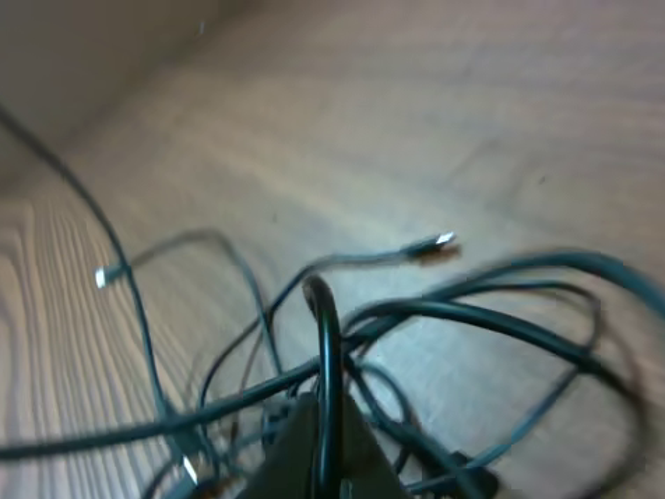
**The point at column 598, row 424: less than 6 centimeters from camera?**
no

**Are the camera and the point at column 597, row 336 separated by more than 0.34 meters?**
no

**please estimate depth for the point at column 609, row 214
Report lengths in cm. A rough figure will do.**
21 centimeters

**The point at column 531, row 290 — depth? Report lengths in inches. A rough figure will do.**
8 inches

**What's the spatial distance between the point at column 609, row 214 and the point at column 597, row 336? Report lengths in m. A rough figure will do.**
0.06 meters

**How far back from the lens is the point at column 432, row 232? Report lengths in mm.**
249 millimeters

